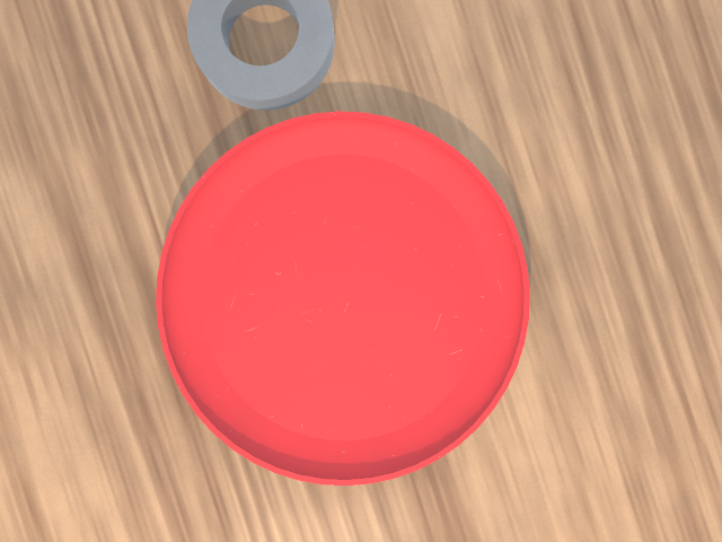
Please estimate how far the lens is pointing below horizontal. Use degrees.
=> 90°
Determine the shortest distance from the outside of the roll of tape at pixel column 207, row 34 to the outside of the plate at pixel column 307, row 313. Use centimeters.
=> 0.8 cm
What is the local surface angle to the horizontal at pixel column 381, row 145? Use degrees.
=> 24°
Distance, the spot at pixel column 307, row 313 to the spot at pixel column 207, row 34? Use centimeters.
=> 12.3 cm
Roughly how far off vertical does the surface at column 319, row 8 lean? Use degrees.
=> 90°
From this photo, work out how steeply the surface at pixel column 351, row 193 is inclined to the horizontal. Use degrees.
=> 0°
